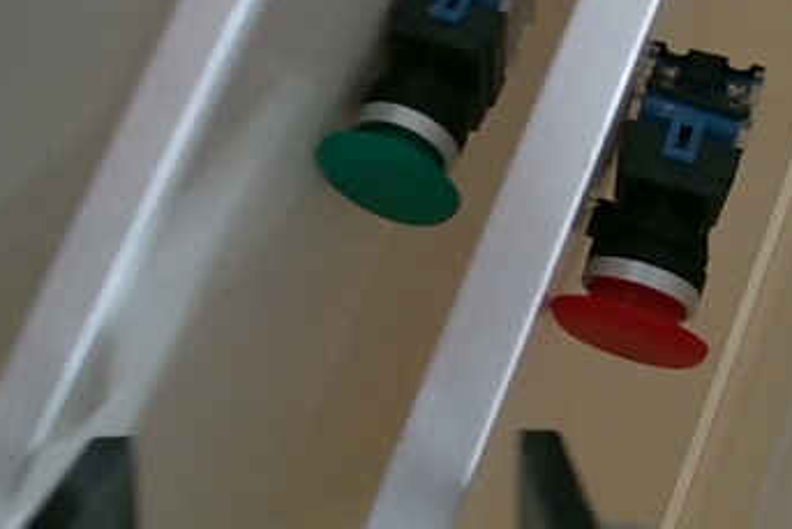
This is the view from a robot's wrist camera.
Estimate the straight-line distance from the gripper tips to the green-capped button at column 386, row 169. I need it in centimetres. Digits only. 7.6
